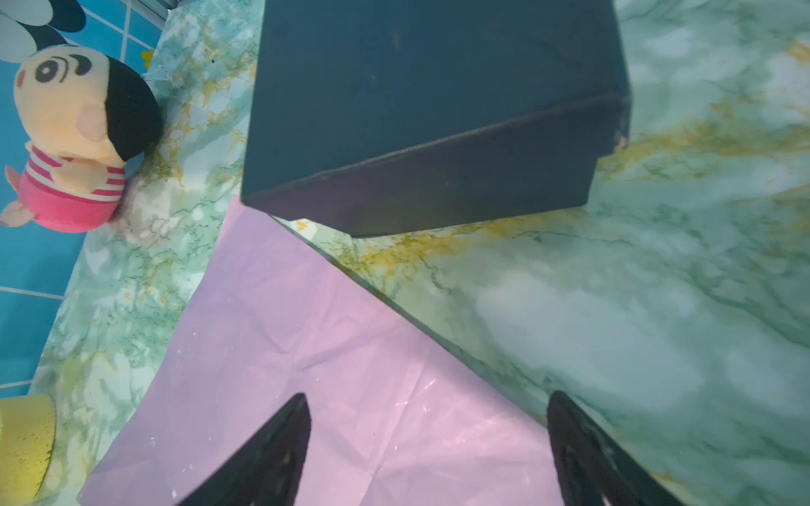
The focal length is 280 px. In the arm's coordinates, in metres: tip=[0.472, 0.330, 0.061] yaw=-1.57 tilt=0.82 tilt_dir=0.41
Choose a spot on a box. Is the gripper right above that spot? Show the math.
Box: pixel (430, 110)
Going straight down, the gripper lands at: (461, 385)
Offset right in the image ≈ 0.015 m (measured parallel to the ground, though from here the point appears left of the landing spot)
Offset up in the image ≈ 0.084 m
Image right, in the arm's axes = (cos(yaw), sin(yaw)) = (cos(-1.57), sin(-1.57)) = (0.001, -1.000)
Image up, in the arm's axes = (-sin(yaw), cos(yaw)) = (1.000, 0.001)
Move = offset right × image right + offset up × image up = 0.015 × (0.001, -1.000) + 0.084 × (1.000, 0.001) = (0.084, -0.015) m
Target = tip + move = (0.472, 0.330) + (0.084, -0.015) = (0.556, 0.315) m
Distance to move = √(0.084² + (-0.015)²) = 0.085 m
Lined up (within 0.02 m)? 0.085 ≥ 0.02, so no
